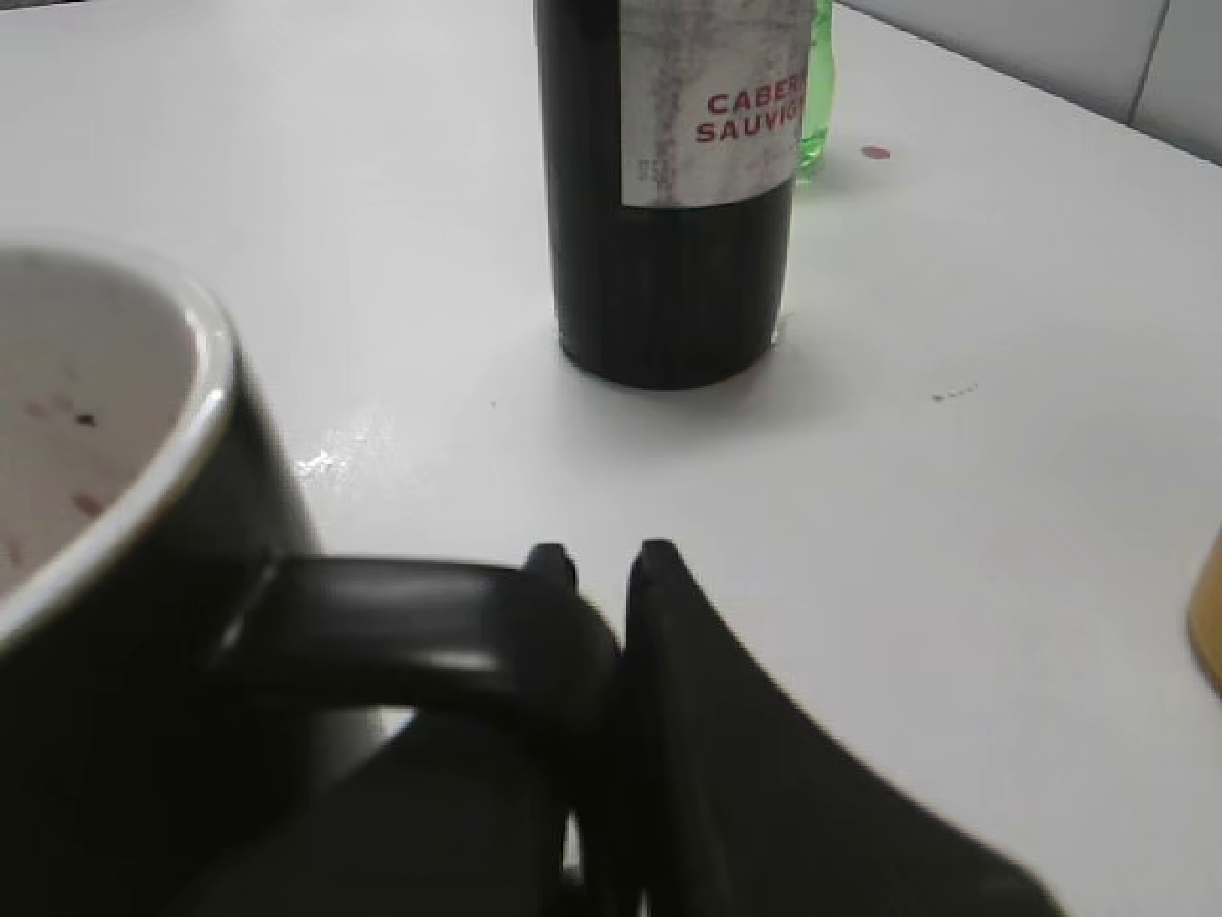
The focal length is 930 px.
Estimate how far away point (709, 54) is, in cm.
17.7
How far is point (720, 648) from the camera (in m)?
0.09
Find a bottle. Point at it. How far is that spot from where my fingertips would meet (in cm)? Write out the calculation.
Where the fingertips would meet: at (605, 620), depth ≈ 12.1 cm
Bottle: at (673, 96), depth ≈ 18.1 cm
Forward = object depth - fingertip depth = 18.1 - 12.1 = 6.0 cm
Right of the fingertips ≈ 1.2 cm
Down from the fingertips ≈ -8.8 cm
Total distance = √(forward² + right² + down²) = √(6.0² + 1.2² + (-8.8)²) = 10.7 cm
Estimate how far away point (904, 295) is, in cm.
25.9
